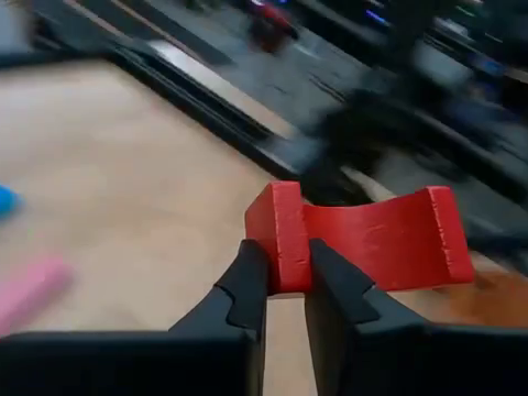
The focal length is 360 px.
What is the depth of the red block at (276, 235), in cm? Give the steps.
True size ≈ 3.1 cm
Edge pixels: (268, 184), (286, 291)
Size in the image = √((286 - 268)² + (291 - 184)²) = 109 px
Depth = focal length × true size / size in the image = 360 × 3.1 / 109 = 10.2 cm
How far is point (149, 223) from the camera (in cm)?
34.1
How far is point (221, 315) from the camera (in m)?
0.064
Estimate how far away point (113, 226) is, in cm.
32.1
